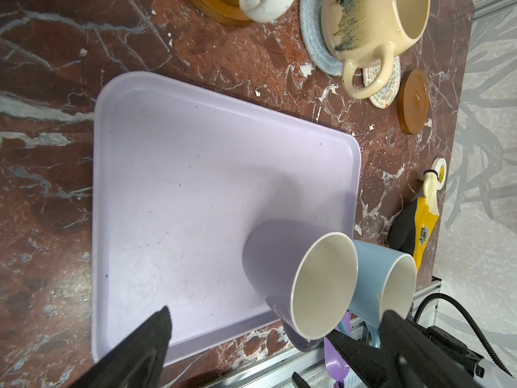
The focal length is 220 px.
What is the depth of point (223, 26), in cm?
20.2
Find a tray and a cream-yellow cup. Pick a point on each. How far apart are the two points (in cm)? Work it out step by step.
Tray: pixel (206, 163), depth ~ 20.4 cm
Cream-yellow cup: pixel (371, 30), depth ~ 21.1 cm
Difference in the image plane ~ 19.5 cm
Depth difference = 21.1 - 20.4 = 0.7 cm
Total distance = sqrt(difference in the image plane**2 + depth difference**2) = sqrt(19.5**2 + 0.7**2) = 19.5 cm
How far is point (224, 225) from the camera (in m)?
0.221
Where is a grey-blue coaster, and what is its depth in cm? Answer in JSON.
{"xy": [325, 61], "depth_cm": 27.5}
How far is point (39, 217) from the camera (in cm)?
14.5
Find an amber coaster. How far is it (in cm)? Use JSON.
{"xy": [412, 99], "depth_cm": 41.7}
